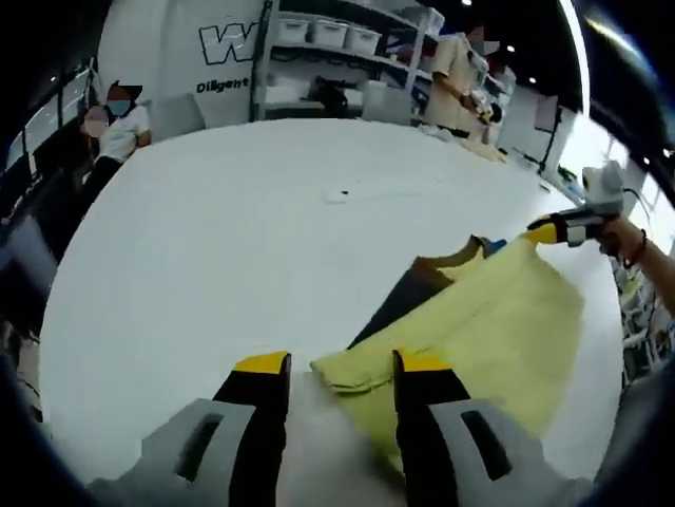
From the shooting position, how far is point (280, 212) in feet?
0.847

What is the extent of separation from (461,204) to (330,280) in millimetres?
296

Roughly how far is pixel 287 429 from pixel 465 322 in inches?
6.27

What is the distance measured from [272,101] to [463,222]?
1.780 m

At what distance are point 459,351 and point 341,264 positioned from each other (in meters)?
0.130

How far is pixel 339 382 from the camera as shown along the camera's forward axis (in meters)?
0.121

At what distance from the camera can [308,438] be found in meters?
0.099

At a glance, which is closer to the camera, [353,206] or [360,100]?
[353,206]

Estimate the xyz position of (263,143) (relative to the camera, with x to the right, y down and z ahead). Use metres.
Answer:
(-0.188, -0.259, 0.458)

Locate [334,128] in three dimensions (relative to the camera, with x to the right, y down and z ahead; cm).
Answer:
(-2.7, -40.0, 64.0)

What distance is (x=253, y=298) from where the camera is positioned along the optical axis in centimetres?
16.9

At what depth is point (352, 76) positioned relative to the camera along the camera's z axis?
6.894ft

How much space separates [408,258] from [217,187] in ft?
0.932

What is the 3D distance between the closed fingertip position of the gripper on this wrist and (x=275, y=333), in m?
0.054

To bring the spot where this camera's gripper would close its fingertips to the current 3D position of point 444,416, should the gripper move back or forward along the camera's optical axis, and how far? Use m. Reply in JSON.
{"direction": "back", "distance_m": 0.073}

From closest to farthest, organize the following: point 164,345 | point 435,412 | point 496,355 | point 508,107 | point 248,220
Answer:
point 435,412
point 164,345
point 496,355
point 248,220
point 508,107

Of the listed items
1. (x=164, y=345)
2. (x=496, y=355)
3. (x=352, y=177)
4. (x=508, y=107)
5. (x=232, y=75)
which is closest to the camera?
(x=164, y=345)

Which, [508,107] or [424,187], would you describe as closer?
[424,187]

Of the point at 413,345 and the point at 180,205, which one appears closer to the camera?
the point at 413,345

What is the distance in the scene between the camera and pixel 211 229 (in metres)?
0.221

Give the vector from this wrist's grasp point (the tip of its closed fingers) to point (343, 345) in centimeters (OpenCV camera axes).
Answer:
(0.3, 1.6, 2.7)

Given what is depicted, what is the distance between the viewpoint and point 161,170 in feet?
1.082

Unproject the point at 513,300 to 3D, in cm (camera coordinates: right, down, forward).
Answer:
(18.2, 5.0, 18.5)

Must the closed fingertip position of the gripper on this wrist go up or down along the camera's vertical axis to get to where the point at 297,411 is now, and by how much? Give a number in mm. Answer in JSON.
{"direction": "down", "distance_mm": 47}

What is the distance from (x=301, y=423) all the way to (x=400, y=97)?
262.9cm

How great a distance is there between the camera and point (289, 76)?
1.774 metres

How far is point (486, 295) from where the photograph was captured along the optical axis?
0.184 m
